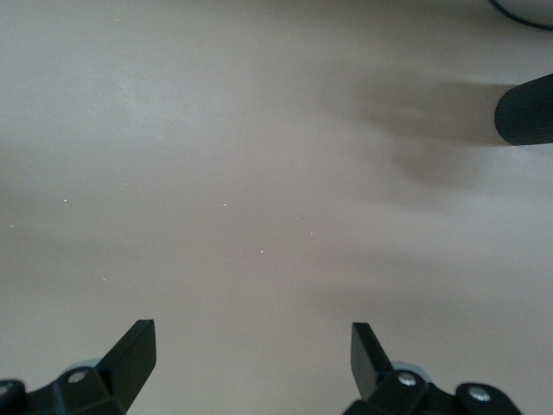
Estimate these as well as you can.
Operator: Give the depth of the spot at pixel (243, 180) relative to the camera.
Robot: ~544 millimetres
Operator: Please tell me the depth of the spot at pixel (342, 172) as seen from the camera.
Robot: ~541 millimetres
Operator: So how far is the spot at pixel (491, 71) from the spot at pixel (203, 327)?
Robot: ~629 millimetres
Operator: Is the spot at pixel (491, 71) more than 900 millimetres from where the picture was taken? (yes/no)
Robot: No
Operator: Depth of the spot at pixel (203, 327) from the viewer?
Robot: ~578 millimetres
Operator: Tell me the distance from the camera to the spot at pixel (300, 89).
Robot: ~524 millimetres
Operator: What's the distance from my viewpoint to the spot at pixel (243, 90)?
Robot: ~524 millimetres
